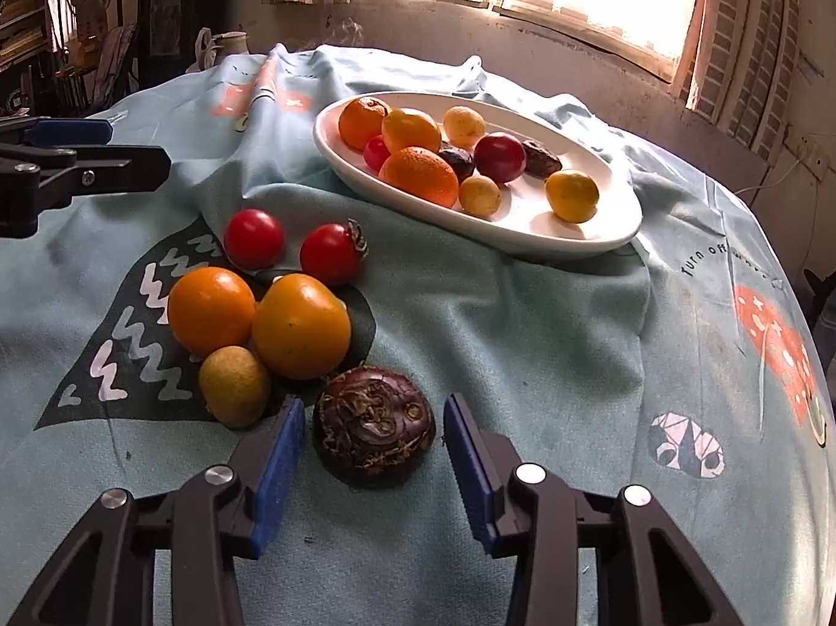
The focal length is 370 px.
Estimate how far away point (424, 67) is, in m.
0.538
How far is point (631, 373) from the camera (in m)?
0.146
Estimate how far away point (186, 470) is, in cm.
11.4
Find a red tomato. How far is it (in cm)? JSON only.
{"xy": [254, 240], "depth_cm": 17.2}
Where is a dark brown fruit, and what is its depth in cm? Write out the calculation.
Position in the image: (372, 418)
Endpoints: (328, 384), (413, 470)
Apparent size = sqrt((413 - 328)^2 + (470 - 384)^2) = 121 px
True size: about 4.1 cm
Distance from the camera = focal length * true size / apparent size = 370 * 4.1 / 121 = 12.5 cm
